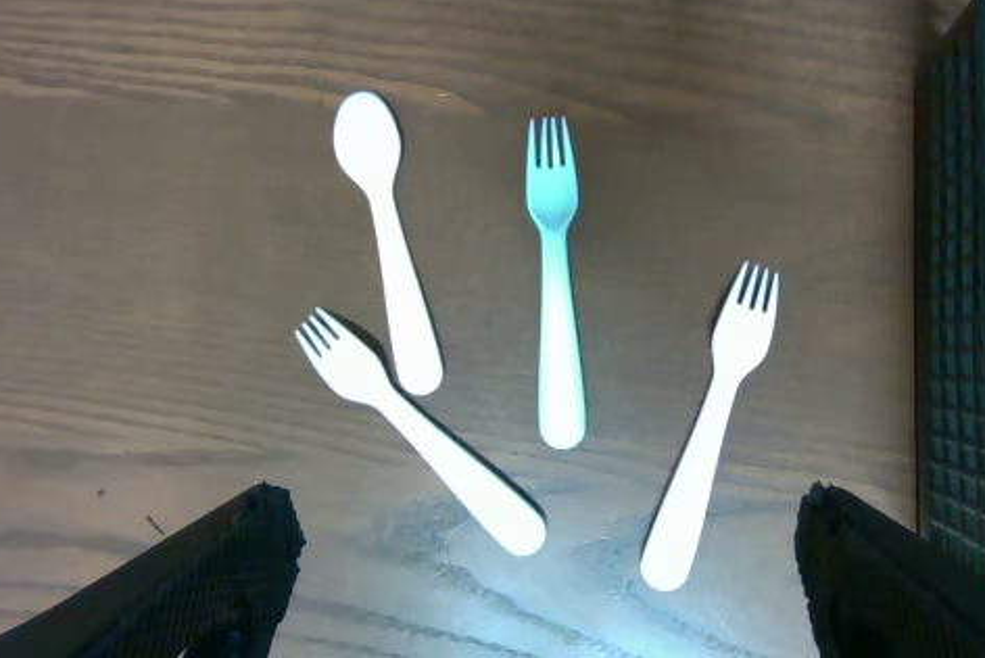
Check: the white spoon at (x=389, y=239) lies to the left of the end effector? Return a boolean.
True

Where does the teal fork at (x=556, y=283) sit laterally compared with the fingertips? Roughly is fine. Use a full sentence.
Relative to the jaws, the side-to-side position of the teal fork at (x=556, y=283) is 8 millimetres to the right.

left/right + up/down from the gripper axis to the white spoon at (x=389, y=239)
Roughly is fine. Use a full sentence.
The sideways and vertical offset from the gripper's axis to the white spoon at (x=389, y=239) is 77 millimetres to the left and 60 millimetres down.

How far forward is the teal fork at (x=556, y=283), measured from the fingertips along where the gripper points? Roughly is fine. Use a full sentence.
Counting only the direction the gripper points, the teal fork at (x=556, y=283) is ahead of the jaw tips by 231 millimetres.

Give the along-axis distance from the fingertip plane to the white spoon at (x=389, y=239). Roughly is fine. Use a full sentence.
In the gripper's forward direction, the gap from the tips to the white spoon at (x=389, y=239) measures 250 millimetres.

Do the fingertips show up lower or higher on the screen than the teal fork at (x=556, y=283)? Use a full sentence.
In the camera image, the fingertips appear lower than the teal fork at (x=556, y=283).

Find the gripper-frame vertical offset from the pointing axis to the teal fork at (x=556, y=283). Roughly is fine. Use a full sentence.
For the arm to point straight at the teal fork at (x=556, y=283), its up/down shift in the gripper's own frame is 75 millimetres down.

